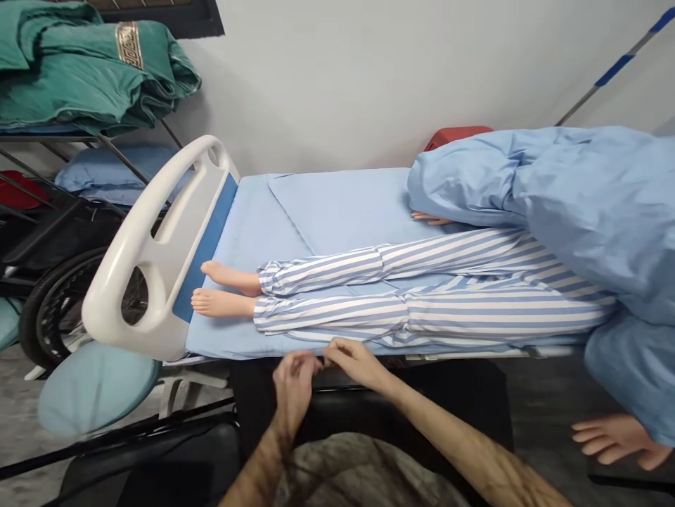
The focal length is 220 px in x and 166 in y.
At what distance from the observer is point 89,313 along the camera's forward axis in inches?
11.52

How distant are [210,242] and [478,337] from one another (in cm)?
75.2

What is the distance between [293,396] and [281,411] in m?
0.033

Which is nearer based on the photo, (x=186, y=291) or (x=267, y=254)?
(x=186, y=291)

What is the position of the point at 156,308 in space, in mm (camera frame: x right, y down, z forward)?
(-380, 150, 413)

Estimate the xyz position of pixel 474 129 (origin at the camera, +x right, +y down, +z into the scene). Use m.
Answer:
(0.658, -0.796, 1.161)

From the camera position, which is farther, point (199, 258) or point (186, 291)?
point (199, 258)

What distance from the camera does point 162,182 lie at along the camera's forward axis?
45.0 centimetres

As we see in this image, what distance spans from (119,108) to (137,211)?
58.6 cm

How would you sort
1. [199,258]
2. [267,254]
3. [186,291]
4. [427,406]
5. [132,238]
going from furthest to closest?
[267,254] → [199,258] → [186,291] → [132,238] → [427,406]

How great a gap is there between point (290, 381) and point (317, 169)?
4.743ft

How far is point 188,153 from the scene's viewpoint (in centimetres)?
54.6

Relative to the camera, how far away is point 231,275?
48.4 centimetres

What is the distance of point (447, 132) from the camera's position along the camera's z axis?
1092 mm

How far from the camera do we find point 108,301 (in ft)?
1.004

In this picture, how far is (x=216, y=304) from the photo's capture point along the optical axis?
1.379ft

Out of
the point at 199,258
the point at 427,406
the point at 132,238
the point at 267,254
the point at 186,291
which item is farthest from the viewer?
the point at 267,254

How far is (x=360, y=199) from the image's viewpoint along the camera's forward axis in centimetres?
84.3

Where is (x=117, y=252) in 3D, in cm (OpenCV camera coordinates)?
(-38.6, -0.3, 33.9)

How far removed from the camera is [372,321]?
0.477m

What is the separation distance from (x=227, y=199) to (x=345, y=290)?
0.610 metres

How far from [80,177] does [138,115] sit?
632mm
